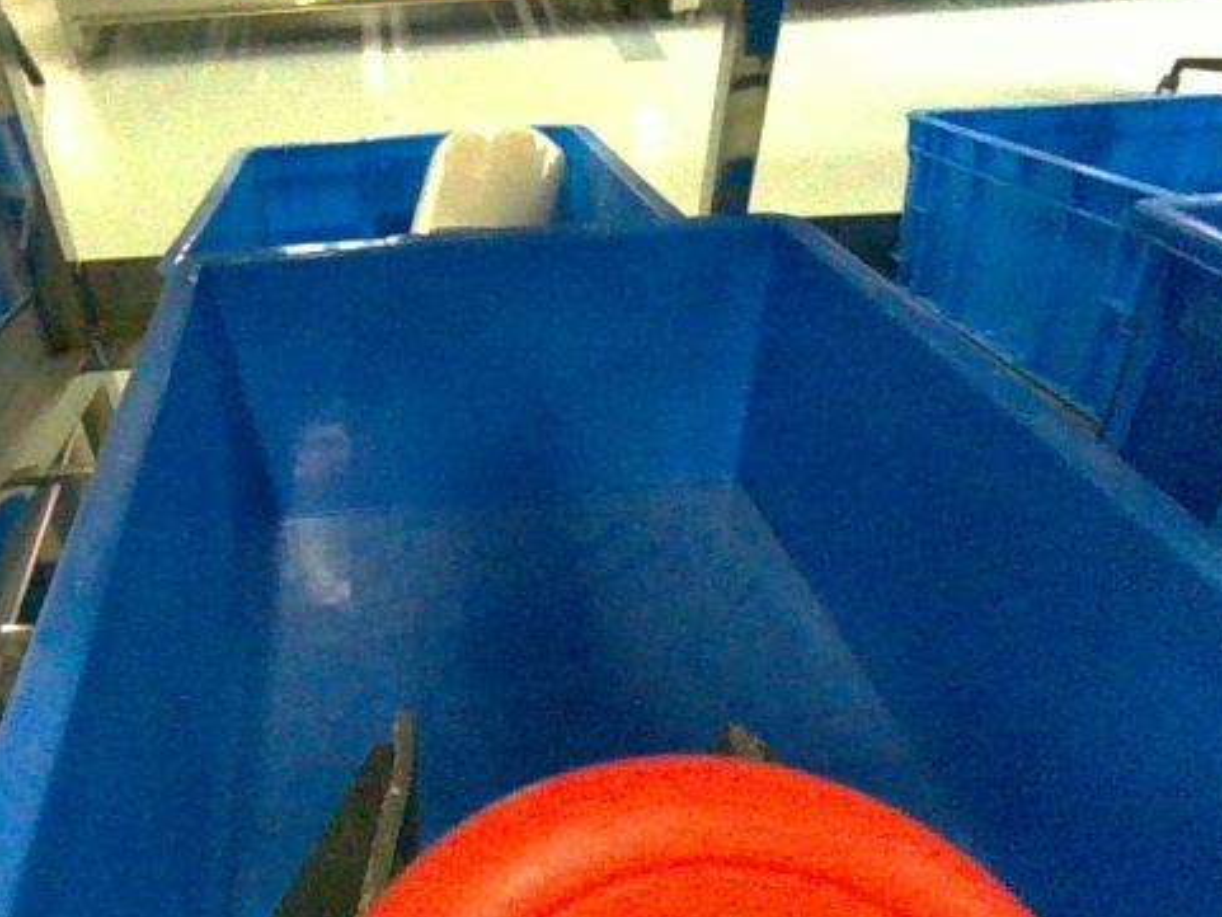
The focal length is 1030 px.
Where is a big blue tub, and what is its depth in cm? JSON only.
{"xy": [588, 499], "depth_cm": 65.3}
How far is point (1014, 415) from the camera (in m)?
0.38
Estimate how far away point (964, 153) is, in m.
0.89
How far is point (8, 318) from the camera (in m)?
0.90
